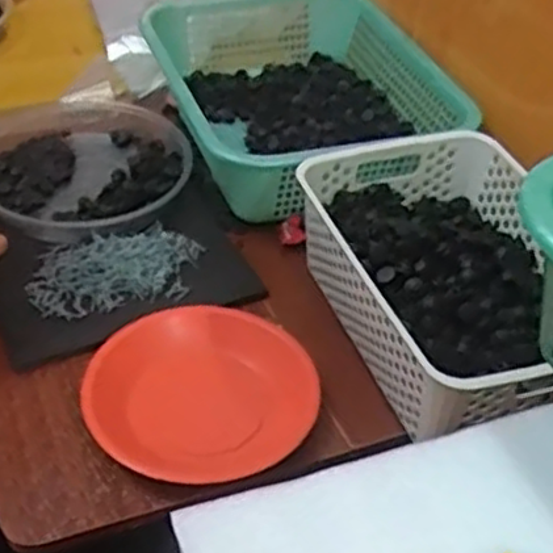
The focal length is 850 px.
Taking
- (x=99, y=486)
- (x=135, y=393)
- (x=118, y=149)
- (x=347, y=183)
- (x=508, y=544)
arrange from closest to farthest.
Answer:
(x=508, y=544), (x=99, y=486), (x=135, y=393), (x=347, y=183), (x=118, y=149)

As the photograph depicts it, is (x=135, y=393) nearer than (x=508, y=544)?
No

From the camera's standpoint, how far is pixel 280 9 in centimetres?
123.3

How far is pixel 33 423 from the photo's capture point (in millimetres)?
703

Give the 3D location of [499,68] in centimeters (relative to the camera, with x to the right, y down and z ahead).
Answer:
(27.2, -25.1, 108.2)

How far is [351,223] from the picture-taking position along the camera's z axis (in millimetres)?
799

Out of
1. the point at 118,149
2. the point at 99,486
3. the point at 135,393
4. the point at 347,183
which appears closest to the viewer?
the point at 99,486

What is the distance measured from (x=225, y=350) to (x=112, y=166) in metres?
0.343

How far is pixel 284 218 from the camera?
3.050 feet

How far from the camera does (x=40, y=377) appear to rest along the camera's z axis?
0.752 metres

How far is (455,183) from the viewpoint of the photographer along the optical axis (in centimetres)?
89.5

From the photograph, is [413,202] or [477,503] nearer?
[477,503]

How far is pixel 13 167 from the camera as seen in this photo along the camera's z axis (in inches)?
38.09

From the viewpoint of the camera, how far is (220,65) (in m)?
1.203

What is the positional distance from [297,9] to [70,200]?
1.600 feet

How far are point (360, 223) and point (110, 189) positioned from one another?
0.296 m

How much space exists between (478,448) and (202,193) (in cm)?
58.9

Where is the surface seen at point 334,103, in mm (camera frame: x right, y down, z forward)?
(71, -215, 1096)

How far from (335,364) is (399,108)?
404 millimetres

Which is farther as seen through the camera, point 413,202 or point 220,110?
point 220,110

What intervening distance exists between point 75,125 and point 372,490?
792 millimetres

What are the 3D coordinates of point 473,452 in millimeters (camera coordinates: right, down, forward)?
(99, 89, 424)

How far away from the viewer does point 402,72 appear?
1095mm
